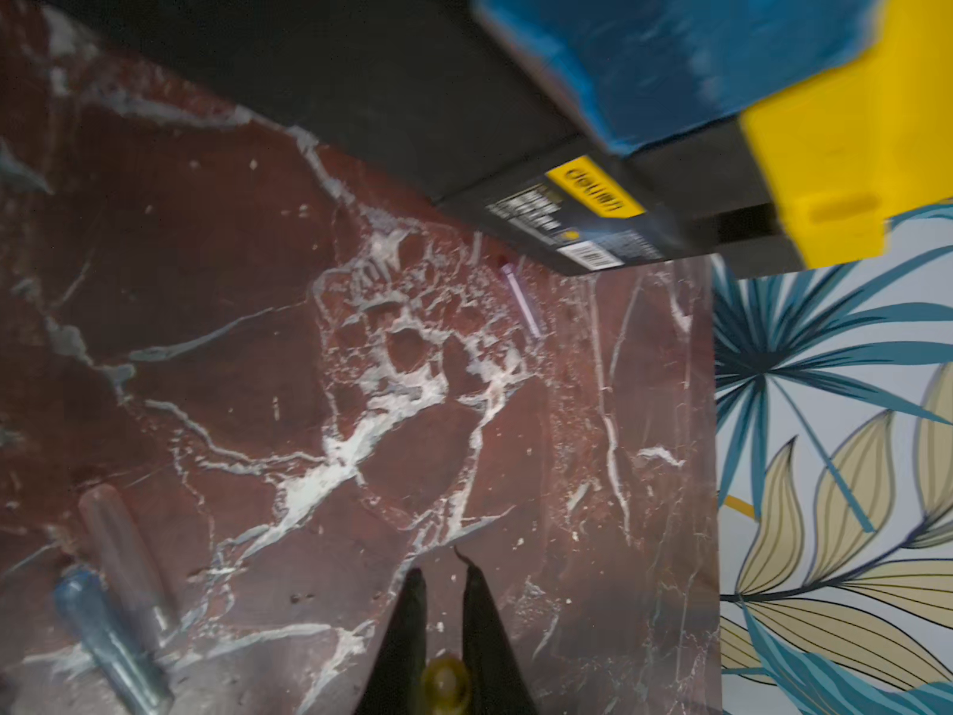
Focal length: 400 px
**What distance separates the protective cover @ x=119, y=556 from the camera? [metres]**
0.118 metres

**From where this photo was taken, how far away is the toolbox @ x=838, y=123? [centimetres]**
9.9 centimetres

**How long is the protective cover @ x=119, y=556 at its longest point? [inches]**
1.9 inches

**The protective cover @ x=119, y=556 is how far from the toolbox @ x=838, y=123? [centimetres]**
22.3 centimetres

